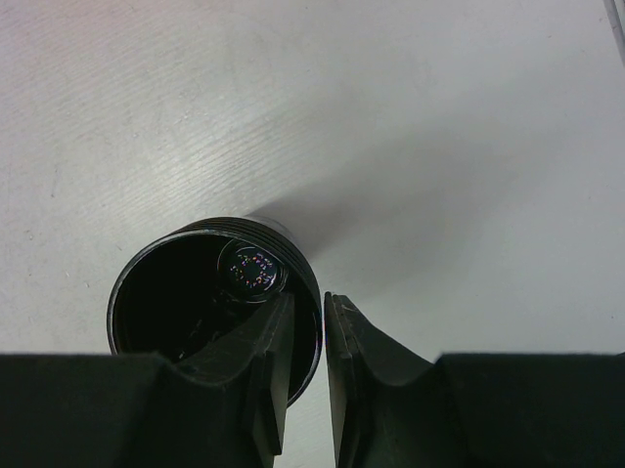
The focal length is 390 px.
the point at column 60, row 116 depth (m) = 0.257
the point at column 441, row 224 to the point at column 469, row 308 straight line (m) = 0.068
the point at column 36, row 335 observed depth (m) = 0.290
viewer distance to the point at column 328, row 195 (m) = 0.268
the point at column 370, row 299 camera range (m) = 0.284
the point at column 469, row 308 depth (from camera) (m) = 0.285
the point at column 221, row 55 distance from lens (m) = 0.249
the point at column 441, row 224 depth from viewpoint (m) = 0.272
